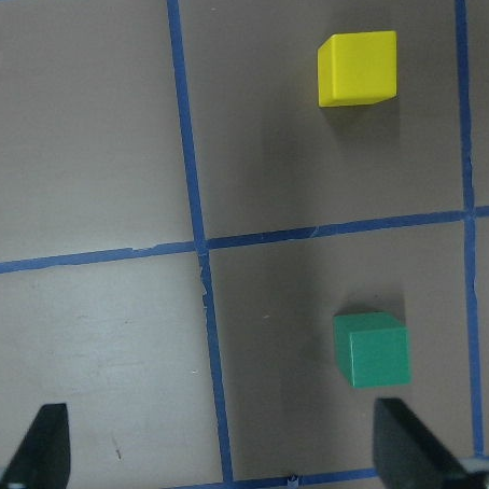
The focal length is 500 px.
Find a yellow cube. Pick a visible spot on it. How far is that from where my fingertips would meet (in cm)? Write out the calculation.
Where the fingertips would meet: pixel (217, 411), depth ≈ 16.0 cm
Yellow cube: pixel (355, 63), depth ≈ 38.4 cm
Ahead = object depth - fingertip depth = 38.4 - 16.0 = 22.4 cm
Right of the fingertips ≈ 12.4 cm
Down from the fingertips ≈ -18.8 cm
Straight-line distance = sqrt(ahead^2 + right^2 + down^2) = sqrt(22.4^2 + 12.4^2 + (-18.8)^2) = 31.8 cm
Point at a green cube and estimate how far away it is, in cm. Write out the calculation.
Position in the image: (371, 340)
Edges: (335, 352), (408, 347)
Apparent span = sqrt((408 - 335)^2 + (352 - 347)^2) = 73 px
Real span ≈ 6.2 cm
Distance from the camera = focal length * real span / apparent span = 500 * 6.2 / 73 = 42.5 cm
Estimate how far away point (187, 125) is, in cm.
44.2
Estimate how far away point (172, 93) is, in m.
0.44
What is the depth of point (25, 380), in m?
0.48
